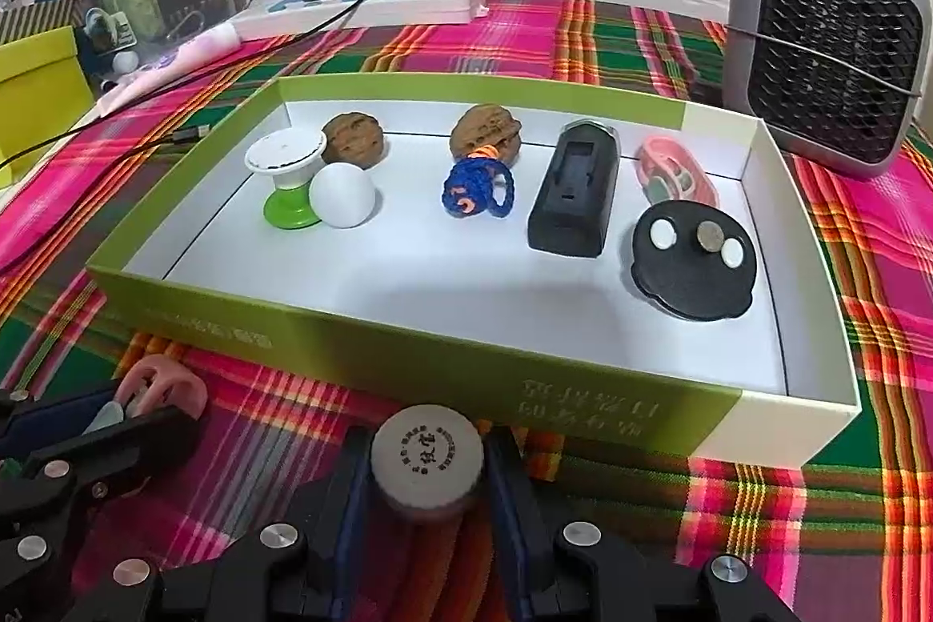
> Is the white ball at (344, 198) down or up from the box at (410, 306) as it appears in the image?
Up.
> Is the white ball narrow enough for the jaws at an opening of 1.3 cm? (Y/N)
N.
